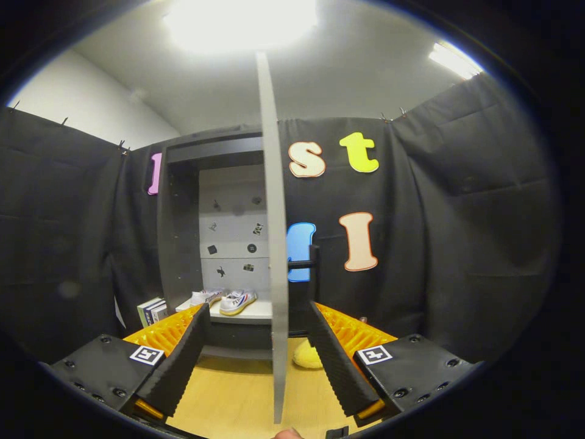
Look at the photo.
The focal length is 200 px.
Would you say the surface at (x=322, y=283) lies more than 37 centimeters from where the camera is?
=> Yes.
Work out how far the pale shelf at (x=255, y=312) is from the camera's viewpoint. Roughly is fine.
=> Around 54 centimeters.
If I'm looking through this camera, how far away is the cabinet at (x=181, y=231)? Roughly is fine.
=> Around 64 centimeters.
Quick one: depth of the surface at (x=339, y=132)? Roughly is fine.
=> Around 111 centimeters.
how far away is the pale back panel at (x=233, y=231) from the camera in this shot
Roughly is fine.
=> Around 80 centimeters.
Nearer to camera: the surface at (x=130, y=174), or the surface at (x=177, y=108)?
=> The surface at (x=130, y=174).
